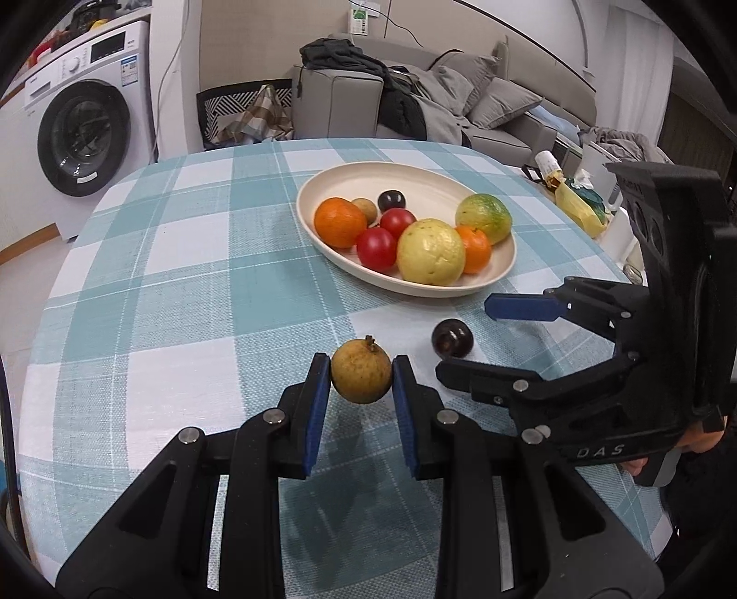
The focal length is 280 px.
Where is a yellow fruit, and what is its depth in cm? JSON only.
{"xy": [431, 250], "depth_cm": 16.7}
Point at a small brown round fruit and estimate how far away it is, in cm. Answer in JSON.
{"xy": [359, 365], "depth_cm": 10.9}
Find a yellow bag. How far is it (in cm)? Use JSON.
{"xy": [569, 202], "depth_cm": 52.9}
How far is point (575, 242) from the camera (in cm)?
31.3
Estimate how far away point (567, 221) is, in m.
0.358
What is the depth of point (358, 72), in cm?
75.6
